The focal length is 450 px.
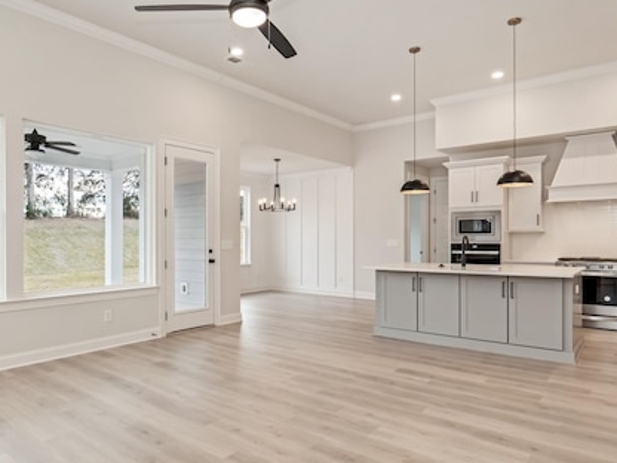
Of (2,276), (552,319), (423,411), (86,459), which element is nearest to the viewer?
(86,459)

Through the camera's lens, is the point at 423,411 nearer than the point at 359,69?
Yes

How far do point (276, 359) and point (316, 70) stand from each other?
4101mm

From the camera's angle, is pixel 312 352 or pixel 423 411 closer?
pixel 423 411

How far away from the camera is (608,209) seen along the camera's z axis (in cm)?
735

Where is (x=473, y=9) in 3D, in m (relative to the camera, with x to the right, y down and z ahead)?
(1.68, -2.30, 4.99)

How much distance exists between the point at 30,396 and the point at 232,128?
458 centimetres

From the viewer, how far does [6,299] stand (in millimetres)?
4041

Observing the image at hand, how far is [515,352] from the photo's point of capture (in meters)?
5.09

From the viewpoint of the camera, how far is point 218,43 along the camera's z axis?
5.44m

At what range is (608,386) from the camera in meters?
4.14

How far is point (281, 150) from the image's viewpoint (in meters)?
7.87

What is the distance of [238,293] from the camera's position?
267 inches

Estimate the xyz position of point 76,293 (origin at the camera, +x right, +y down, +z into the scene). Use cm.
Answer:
(-260, 69, 469)

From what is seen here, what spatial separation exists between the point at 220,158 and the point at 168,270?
1.85m

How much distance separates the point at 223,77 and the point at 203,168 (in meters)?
1.38

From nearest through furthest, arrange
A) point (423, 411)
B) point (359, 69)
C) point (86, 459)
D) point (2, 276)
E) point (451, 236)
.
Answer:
point (86, 459)
point (423, 411)
point (2, 276)
point (359, 69)
point (451, 236)

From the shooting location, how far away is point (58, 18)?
4.49 metres

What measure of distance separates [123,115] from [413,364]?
428cm

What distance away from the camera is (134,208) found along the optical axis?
18.0 ft

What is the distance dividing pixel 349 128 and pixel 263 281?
4.06 metres

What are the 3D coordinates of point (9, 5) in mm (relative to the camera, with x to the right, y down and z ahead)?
(-2926, -2216, 4109)

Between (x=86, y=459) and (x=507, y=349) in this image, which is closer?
(x=86, y=459)
